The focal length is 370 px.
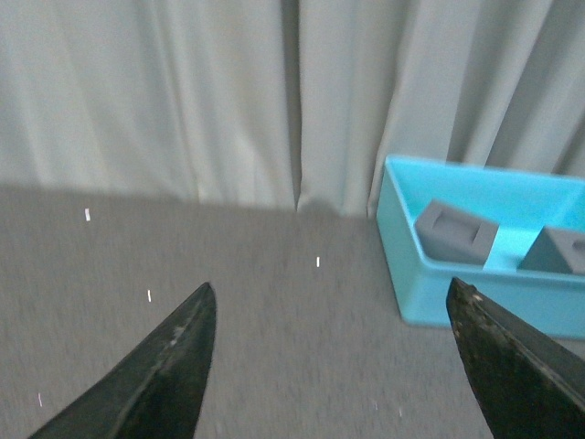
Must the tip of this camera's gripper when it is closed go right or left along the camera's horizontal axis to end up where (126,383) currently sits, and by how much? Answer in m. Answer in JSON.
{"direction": "left", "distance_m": 0.040}

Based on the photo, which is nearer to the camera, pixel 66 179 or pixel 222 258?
pixel 222 258

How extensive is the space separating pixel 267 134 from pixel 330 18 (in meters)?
0.173

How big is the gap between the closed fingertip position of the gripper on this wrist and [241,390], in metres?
0.285

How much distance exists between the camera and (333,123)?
1.656 ft

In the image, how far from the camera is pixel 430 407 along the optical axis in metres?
0.348

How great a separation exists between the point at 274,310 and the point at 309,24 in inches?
13.45

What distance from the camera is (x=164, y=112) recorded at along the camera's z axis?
52.7cm

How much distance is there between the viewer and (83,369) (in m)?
0.347

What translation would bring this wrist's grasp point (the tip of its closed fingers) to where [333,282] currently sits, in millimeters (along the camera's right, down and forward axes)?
(43, 55, 374)

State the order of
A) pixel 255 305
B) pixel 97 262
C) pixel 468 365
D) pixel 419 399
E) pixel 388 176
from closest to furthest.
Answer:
pixel 468 365, pixel 419 399, pixel 255 305, pixel 97 262, pixel 388 176

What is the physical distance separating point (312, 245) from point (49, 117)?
426 mm

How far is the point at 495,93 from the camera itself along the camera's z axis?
492 millimetres

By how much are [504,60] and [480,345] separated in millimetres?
509

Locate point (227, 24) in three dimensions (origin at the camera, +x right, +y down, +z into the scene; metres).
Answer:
(-0.081, -0.251, 0.452)

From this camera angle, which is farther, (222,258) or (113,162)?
(113,162)

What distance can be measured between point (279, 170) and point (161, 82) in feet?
0.678

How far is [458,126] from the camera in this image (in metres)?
0.539

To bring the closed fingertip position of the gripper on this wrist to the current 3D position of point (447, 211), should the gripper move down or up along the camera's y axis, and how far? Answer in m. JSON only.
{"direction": "up", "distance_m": 0.037}

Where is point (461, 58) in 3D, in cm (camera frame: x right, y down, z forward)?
(21.4, -21.1, 45.9)

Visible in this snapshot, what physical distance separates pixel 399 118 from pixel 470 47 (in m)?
0.120

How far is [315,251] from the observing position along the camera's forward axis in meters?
0.524

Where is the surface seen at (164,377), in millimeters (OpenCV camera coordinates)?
(-24, 28, 67)

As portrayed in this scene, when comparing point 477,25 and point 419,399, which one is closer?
point 419,399

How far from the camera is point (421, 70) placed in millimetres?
467

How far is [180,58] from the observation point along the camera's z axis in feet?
1.555

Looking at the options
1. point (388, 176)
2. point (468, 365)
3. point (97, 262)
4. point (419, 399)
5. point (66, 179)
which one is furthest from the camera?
point (66, 179)
